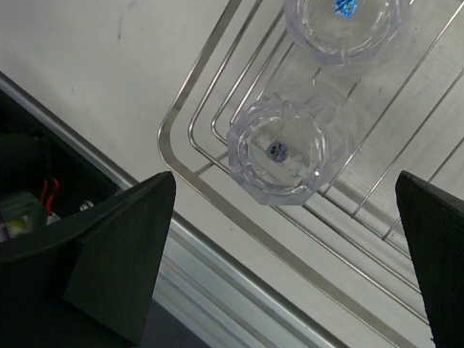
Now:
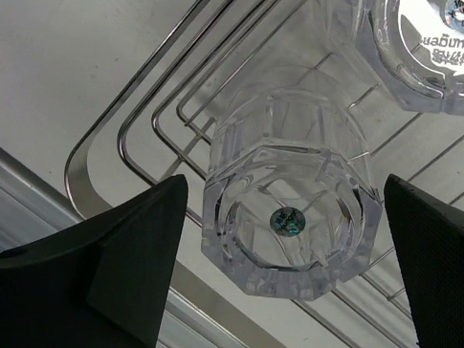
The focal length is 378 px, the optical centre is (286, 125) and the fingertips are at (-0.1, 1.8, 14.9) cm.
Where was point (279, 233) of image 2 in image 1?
[274, 160]
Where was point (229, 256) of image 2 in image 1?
[246, 178]
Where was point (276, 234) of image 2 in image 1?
[273, 161]
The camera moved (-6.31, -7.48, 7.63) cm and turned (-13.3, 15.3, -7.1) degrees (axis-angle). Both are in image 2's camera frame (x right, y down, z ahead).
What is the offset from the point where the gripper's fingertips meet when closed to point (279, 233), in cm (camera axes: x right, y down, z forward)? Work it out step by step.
In image 1: (274, 160)
Lens distortion: small
Corrected for the turn = (274, 160) rotated by (13.3, -15.3, 7.1) degrees = (170, 63)
Parallax in y = 63 - 233 = -170 px
Pixels from centre = 63 - 125 = -62 px
Depth = (focal length * move down - pixels from centre * move ahead) / parallax = (378 * (-7.48) - (-62) * 7.63) / (-170) = (-2827.44 - (-473.06)) / (-170) = -2354.38 / (-170) = 13.8 cm
Right of the camera = (x - centre x) * depth / focal length = (279 - 286) * 13.8 / 378 = -0.3 cm
Down from the camera = (y - centre y) * depth / focal length = (233 - 125) * 13.8 / 378 = 3.9 cm
From the fingertips = (right, down, depth) - fingertips = (-0.3, 3.9, 13.8) - (-0.1, 1.8, 14.9) = (-0.2, 2.1, -1.1) cm
If I closed now, would that point be between the fingertips? yes
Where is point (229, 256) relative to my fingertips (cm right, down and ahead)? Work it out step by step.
In image 1: (246, 178)
Lens distortion: small
Corrected for the turn = (246, 178) rotated by (13.3, -15.3, 7.1) degrees = (137, 78)
Parallax in y = 78 - 256 = -178 px
Pixels from centre = 78 - 125 = -47 px
Depth = (focal length * move down - pixels from centre * move ahead) / parallax = (378 * (-7.48) - (-47) * 7.63) / (-178) = (-2827.44 - (-358.61)) / (-178) = -2468.83 / (-178) = 13.9 cm
Right of the camera = (x - centre x) * depth / focal length = (229 - 286) * 13.9 / 378 = -2.1 cm
Down from the camera = (y - centre y) * depth / focal length = (256 - 125) * 13.9 / 378 = 4.8 cm
From the fingertips = (right, down, depth) - fingertips = (-2.1, 4.8, 13.9) - (-0.1, 1.8, 14.9) = (-2.0, 3.0, -1.0) cm
If I closed now, would that point be between the fingertips? maybe
